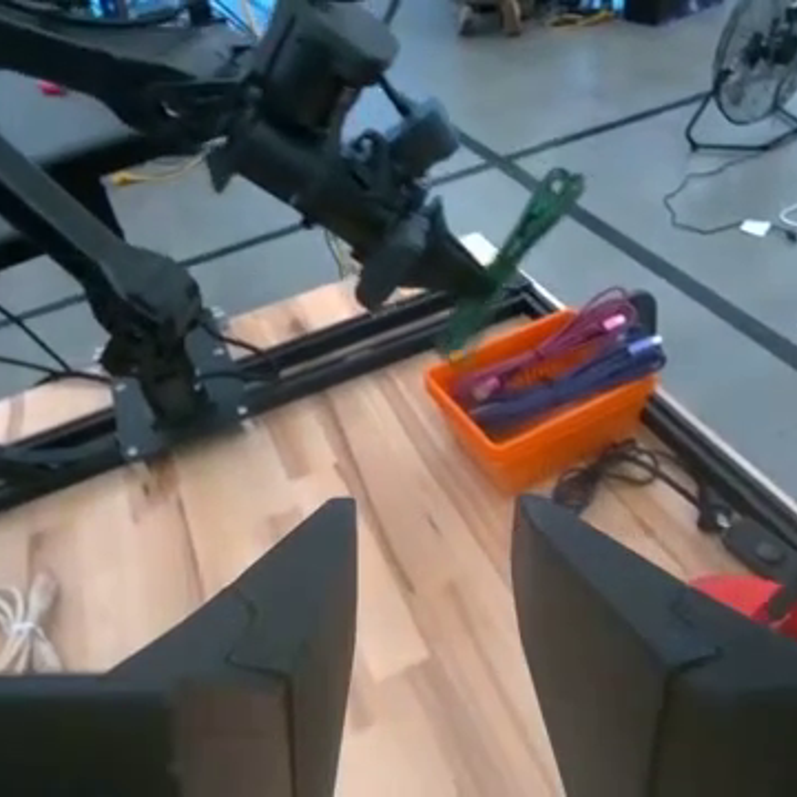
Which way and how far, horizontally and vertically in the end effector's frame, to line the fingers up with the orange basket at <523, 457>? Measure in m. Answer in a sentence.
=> The alignment correction needed for the orange basket at <523, 457> in the end effector's frame is 0.100 metres to the right and 0.169 metres down.
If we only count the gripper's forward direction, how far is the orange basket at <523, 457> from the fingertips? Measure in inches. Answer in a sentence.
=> Measured along the approach axis, the fingertips are short of the orange basket at <523, 457> by 15.4 inches.
